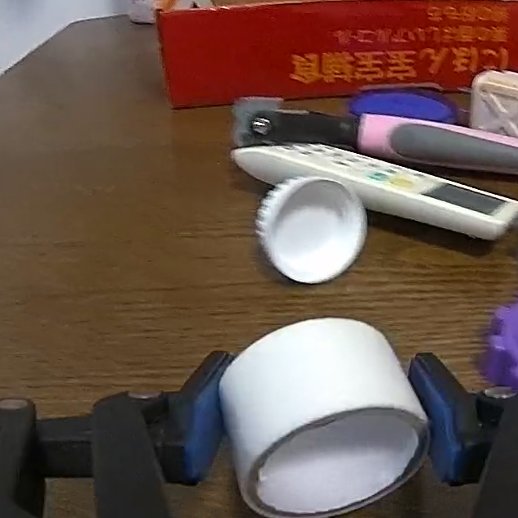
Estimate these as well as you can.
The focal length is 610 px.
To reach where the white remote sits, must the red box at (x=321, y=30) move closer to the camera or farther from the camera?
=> closer
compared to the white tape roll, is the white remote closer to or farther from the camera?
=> farther
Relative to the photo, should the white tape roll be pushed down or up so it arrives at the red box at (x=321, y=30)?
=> up
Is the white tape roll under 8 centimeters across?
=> Yep.
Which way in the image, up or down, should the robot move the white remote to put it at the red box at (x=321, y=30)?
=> up
